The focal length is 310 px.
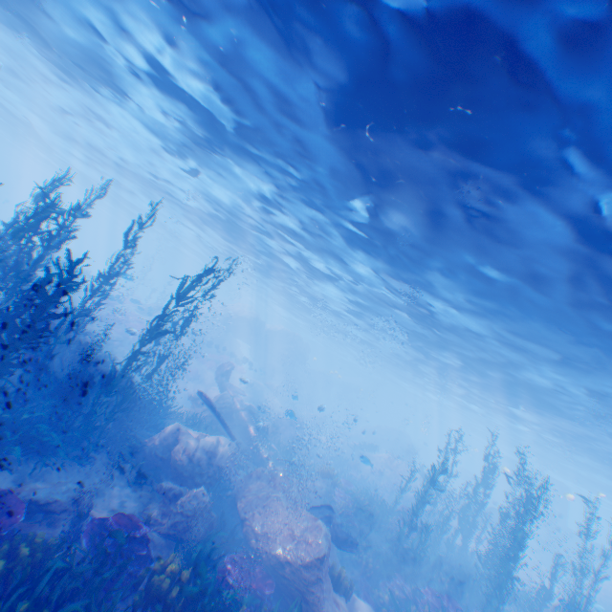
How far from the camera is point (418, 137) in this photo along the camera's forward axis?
26.4 ft

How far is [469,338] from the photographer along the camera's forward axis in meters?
18.4

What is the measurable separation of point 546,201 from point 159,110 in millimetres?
15830

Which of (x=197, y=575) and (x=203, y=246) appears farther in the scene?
(x=203, y=246)

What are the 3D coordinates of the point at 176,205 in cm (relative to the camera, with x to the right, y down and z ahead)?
(-1190, -926, 2809)

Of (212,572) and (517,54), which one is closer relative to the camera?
(517,54)

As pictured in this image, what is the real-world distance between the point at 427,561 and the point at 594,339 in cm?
1377

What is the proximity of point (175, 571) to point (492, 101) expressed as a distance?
12.4 metres

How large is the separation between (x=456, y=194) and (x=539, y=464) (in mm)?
60066

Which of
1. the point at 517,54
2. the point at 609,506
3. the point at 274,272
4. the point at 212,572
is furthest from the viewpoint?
the point at 609,506

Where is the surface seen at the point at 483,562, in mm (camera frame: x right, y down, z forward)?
(9098, 13169, 15695)

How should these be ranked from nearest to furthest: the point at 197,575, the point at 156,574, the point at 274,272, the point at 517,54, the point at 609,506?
the point at 517,54 → the point at 156,574 → the point at 197,575 → the point at 274,272 → the point at 609,506

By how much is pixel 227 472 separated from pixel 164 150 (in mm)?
18019

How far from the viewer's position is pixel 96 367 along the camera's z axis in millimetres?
14344

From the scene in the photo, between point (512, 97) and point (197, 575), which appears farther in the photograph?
point (197, 575)

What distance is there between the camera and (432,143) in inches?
315

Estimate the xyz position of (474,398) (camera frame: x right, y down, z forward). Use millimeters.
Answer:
(17805, 9735, 32281)

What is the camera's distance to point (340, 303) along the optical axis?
90.3 feet

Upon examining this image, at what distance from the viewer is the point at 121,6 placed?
31.6 feet

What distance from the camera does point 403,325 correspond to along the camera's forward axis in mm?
23328

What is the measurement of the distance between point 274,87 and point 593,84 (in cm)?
760

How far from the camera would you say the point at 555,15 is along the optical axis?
4797mm

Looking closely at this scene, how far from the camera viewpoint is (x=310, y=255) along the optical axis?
2069cm
